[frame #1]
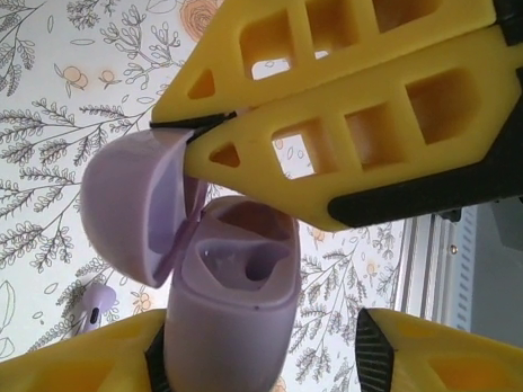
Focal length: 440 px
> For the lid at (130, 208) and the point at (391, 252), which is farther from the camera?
I think the point at (391, 252).
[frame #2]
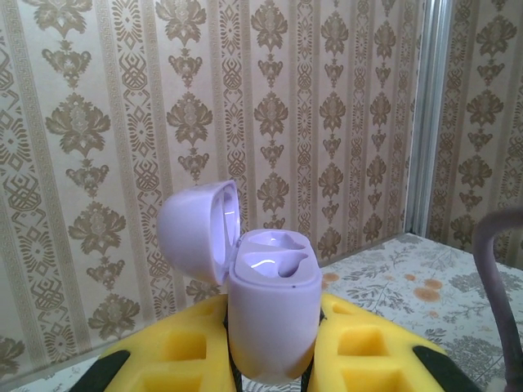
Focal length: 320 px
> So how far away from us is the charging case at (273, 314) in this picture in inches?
2.4 in from the camera.
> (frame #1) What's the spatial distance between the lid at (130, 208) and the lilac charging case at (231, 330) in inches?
0.9 in or so.
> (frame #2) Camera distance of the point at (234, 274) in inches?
Around 2.6 in.
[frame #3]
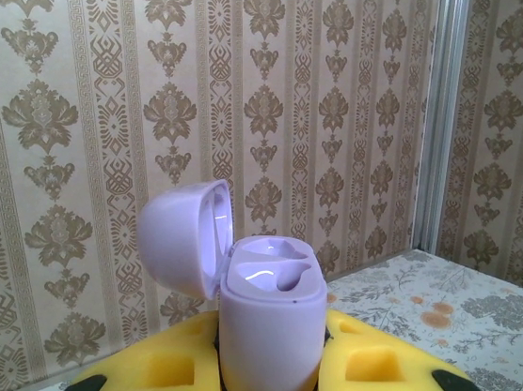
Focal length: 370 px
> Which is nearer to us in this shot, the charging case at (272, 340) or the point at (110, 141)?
It's the charging case at (272, 340).
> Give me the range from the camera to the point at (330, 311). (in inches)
Its depth is about 3.4 in.
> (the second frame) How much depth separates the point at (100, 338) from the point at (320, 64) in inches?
4.5 in more distance.
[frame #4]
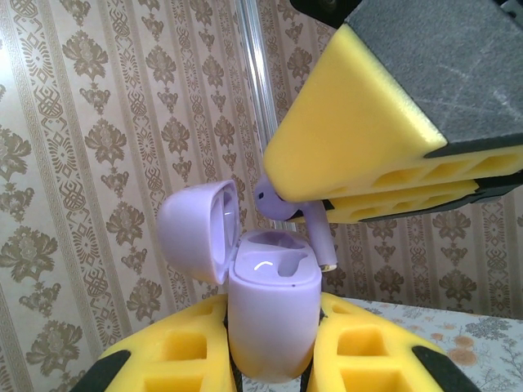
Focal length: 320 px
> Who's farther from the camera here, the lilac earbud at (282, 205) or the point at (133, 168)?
The point at (133, 168) is more distant.
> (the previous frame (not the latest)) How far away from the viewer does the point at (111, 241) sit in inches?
About 17.8 in from the camera.
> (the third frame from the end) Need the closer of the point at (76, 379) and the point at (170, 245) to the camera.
Looks like the point at (170, 245).
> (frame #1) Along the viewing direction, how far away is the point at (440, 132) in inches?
The camera is 2.8 in from the point at (440, 132).
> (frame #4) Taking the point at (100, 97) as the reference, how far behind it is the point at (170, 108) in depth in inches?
Roughly 4.3 in farther from the camera.
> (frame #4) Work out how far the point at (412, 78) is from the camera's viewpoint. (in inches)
2.5 in.
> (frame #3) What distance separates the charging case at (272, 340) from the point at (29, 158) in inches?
Estimated: 16.2 in.
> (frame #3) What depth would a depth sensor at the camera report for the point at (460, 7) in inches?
Somewhere near 27.3 in.
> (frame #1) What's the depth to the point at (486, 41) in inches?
Somewhere near 2.5 in.
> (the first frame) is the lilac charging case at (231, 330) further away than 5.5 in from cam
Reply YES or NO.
NO
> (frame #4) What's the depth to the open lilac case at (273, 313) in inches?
It's about 2.4 in away.
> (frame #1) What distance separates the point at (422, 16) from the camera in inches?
I'd say 2.7 in.
